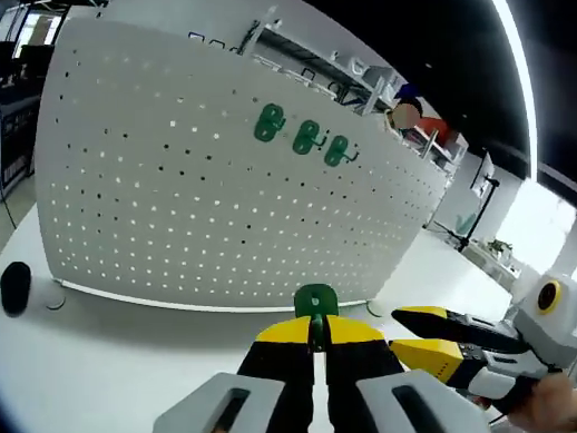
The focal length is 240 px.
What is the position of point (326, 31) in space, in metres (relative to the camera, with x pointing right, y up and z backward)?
(0.408, 2.293, -2.242)

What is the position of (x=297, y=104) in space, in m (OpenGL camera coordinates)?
(0.009, 0.130, -0.252)

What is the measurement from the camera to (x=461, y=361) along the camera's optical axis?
0.092 metres

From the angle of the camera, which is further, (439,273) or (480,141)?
(480,141)

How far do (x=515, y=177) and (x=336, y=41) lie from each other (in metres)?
4.614

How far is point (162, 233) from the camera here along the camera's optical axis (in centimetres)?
27.4

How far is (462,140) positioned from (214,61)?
17.459ft

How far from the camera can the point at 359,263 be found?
0.456 metres

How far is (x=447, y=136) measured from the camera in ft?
12.262

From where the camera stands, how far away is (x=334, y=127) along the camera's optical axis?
0.284m

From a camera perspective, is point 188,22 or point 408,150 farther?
point 188,22

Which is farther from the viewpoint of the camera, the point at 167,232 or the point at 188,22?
the point at 188,22

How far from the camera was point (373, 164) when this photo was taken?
0.339 m

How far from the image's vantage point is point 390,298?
620mm

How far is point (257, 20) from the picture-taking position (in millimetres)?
1939

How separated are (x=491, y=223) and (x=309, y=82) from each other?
460.9 cm

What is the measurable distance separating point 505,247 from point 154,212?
13.791 feet

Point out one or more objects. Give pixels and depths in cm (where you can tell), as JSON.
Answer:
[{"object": "white perforated mounting plate", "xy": [213, 212], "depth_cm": 28.7}, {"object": "white table", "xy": [90, 377]}, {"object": "green hook", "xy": [314, 299], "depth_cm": 12.2}]
